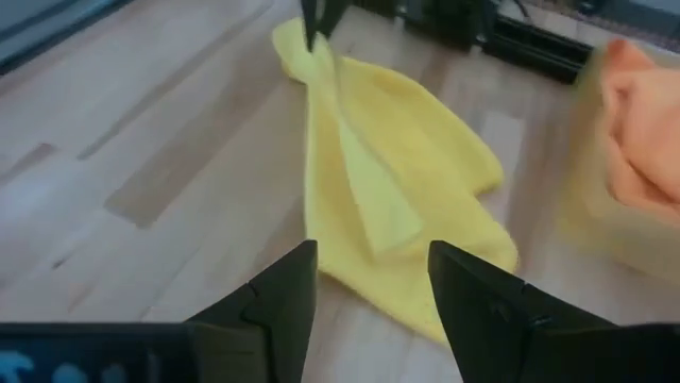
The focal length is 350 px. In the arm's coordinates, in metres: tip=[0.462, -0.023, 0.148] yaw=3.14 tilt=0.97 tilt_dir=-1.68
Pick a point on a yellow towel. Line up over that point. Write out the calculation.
Yellow towel: at (402, 165)
Where the gripper would land: (321, 349)
Gap right in the image ≈ 0.066 m
Gap up in the image ≈ 0.153 m
Image right, in the arm's axes = (cos(yaw), sin(yaw)) = (cos(3.14), sin(3.14)) = (-1.000, 0.002)
Image up, in the arm's axes = (-sin(yaw), cos(yaw)) = (-0.002, -1.000)
Move = gap right * image right + gap up * image up = 0.066 * (-1.000, 0.002) + 0.153 * (-0.002, -1.000) = (-0.066, -0.153) m
Goal = tip + move = (0.462, -0.023) + (-0.066, -0.153) = (0.396, -0.176) m
Length of the move = sqrt((-0.066)^2 + (-0.153)^2) = 0.167 m
Lined up to begin with (within 0.02 m)? 0.167 >= 0.02, so no
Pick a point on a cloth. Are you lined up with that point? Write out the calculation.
Cloth: at (641, 85)
Where the gripper would land: (321, 349)
Gap right in the image ≈ 0.270 m
Gap up in the image ≈ 0.208 m
Image right, in the arm's axes = (cos(yaw), sin(yaw)) = (cos(3.14), sin(3.14)) = (-1.000, 0.002)
Image up, in the arm's axes = (-sin(yaw), cos(yaw)) = (-0.002, -1.000)
Move = gap right * image right + gap up * image up = 0.270 * (-1.000, 0.002) + 0.208 * (-0.002, -1.000) = (-0.270, -0.207) m
Goal = tip + move = (0.462, -0.023) + (-0.270, -0.207) = (0.192, -0.230) m
Length of the move = sqrt((-0.270)^2 + (-0.207)^2) = 0.340 m
Lined up (within 0.02 m)? 0.340 >= 0.02, so no
